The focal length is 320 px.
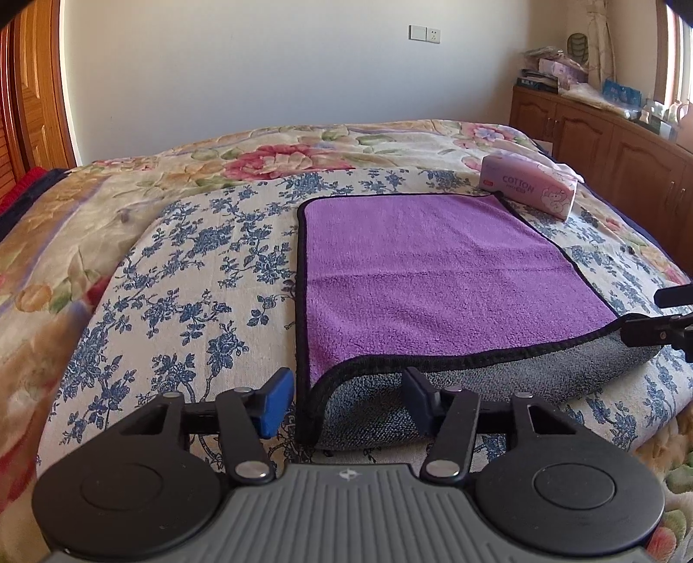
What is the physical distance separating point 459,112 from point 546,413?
188.5cm

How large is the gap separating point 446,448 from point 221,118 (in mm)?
1731

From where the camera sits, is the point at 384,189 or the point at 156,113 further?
the point at 156,113

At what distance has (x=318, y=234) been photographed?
330 millimetres

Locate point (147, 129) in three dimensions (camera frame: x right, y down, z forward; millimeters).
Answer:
(-1059, -893, 1269)

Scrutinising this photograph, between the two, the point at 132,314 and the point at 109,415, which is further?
the point at 132,314

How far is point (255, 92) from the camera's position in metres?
1.301

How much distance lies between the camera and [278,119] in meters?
1.420

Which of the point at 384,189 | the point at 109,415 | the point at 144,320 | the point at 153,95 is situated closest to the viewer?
the point at 109,415

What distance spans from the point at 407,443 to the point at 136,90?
1.864 metres

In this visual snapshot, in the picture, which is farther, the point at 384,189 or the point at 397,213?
the point at 384,189

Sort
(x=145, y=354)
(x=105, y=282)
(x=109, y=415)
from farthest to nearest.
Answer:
(x=105, y=282), (x=145, y=354), (x=109, y=415)

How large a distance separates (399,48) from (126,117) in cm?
146.4

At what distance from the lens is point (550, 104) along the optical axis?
3.891ft

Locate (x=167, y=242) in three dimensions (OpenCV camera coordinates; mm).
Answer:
(-216, -68, 335)

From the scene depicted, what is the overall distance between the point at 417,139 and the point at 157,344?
781 mm

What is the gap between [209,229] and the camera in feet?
1.163

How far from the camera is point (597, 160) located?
3.304 feet

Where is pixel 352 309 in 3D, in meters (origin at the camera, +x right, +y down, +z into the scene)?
(0.002, 0.007, 0.239)

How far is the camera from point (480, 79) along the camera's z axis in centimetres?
138.4

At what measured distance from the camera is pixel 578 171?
114.9cm

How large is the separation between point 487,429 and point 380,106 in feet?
5.656

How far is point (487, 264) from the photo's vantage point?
0.288 m
